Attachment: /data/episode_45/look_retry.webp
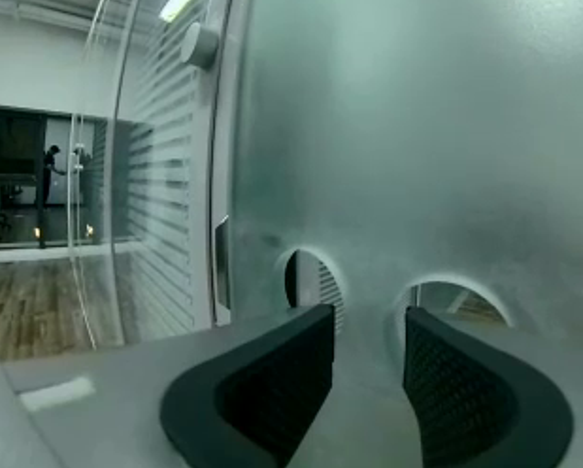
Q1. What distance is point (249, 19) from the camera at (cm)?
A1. 14.9 centimeters or so.

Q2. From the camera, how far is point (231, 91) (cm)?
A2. Roughly 16.5 centimeters.

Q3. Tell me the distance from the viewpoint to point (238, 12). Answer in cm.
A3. Maybe 15.6 centimeters.

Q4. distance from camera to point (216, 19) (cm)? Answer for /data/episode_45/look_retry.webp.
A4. It's about 16.9 centimeters away.

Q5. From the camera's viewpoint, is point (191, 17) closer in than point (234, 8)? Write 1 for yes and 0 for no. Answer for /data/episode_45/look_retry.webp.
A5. 0

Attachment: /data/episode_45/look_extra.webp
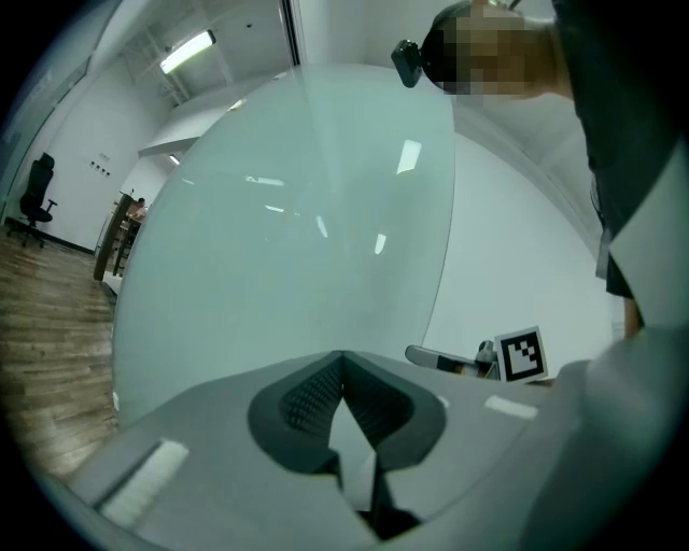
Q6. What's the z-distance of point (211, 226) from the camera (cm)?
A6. I'd estimate 32.5 centimeters.

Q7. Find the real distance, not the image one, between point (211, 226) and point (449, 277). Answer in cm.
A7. 66.7 centimeters

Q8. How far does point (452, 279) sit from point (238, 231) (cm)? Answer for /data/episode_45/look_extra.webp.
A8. Straight line: 60.2 centimeters.

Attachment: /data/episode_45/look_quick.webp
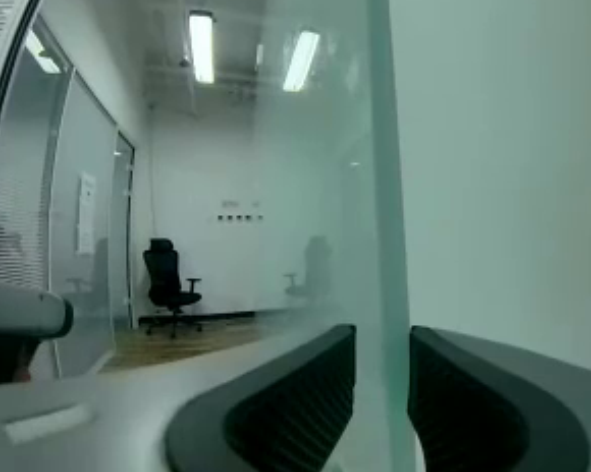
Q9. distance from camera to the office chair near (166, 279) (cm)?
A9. Around 343.4 centimeters.

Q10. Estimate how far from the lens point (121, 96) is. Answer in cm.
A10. 265.6 centimeters.

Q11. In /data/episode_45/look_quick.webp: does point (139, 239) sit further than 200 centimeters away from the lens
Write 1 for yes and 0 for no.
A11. 1

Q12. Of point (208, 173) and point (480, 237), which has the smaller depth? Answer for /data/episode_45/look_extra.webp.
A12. The nearer one is point (208, 173).

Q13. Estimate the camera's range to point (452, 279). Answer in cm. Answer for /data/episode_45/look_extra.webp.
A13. Point (452, 279) sits about 44.7 centimeters away.

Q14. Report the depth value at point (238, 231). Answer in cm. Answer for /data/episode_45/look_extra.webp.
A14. 33.4 centimeters from the camera.

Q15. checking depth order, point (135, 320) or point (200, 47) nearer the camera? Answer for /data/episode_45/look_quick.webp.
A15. Pretty sure it's point (200, 47).

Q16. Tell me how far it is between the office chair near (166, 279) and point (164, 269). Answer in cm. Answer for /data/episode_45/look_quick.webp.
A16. approx 10.9 centimeters

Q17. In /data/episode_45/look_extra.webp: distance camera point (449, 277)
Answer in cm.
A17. About 44.4 centimeters from the camera.

